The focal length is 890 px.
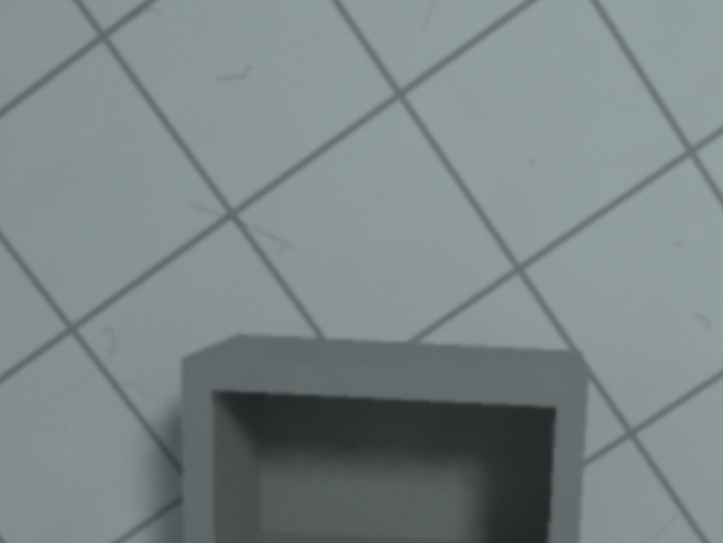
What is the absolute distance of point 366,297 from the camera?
240mm

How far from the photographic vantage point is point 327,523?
0.244 metres

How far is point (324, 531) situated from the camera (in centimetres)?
24.4

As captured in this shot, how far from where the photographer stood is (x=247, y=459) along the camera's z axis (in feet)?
0.772

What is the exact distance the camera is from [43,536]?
26.4cm

